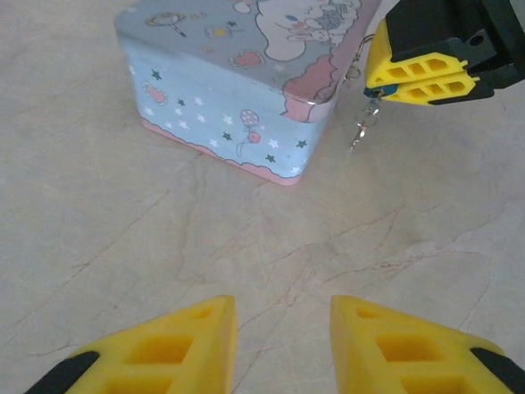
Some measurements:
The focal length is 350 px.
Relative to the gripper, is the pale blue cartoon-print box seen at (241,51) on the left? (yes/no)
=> yes
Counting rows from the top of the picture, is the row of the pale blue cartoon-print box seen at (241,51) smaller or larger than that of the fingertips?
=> smaller
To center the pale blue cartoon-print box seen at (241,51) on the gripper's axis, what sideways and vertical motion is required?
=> 2.2 cm left; 5.2 cm up
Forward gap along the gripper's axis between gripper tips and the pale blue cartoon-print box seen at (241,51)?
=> 13.6 cm
